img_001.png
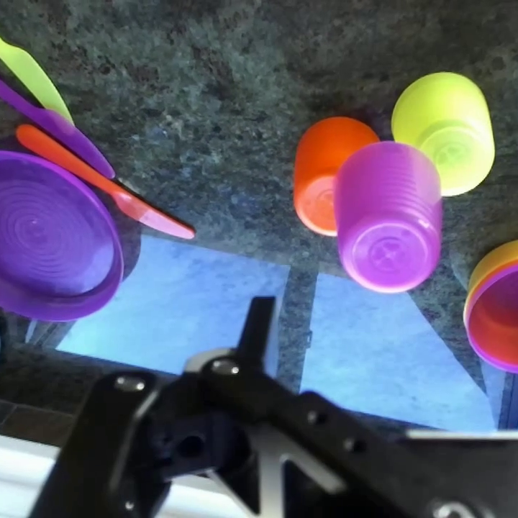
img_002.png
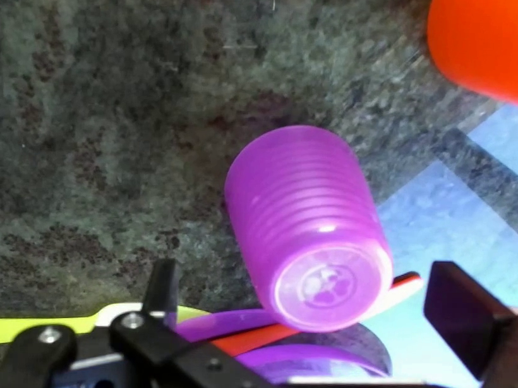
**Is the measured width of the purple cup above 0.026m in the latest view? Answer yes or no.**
Yes.

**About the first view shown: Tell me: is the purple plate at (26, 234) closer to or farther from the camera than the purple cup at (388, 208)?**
Farther.

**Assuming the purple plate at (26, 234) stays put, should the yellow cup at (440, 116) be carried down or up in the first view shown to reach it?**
Down.

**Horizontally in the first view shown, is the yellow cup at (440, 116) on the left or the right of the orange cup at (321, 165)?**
Right.

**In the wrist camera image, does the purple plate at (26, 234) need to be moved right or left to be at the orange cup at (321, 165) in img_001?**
Right.

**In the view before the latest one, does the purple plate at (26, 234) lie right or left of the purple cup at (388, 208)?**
Left.

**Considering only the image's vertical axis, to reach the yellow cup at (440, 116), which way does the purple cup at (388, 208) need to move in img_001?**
Up.

